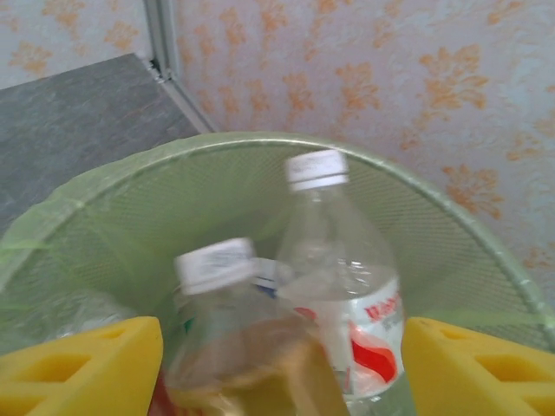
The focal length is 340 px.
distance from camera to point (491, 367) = 0.071 meters.
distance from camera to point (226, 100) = 0.558 meters.
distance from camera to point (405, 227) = 0.226 meters.
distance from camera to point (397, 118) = 0.306 meters.
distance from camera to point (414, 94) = 0.281 meters.
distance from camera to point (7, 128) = 0.491 meters.
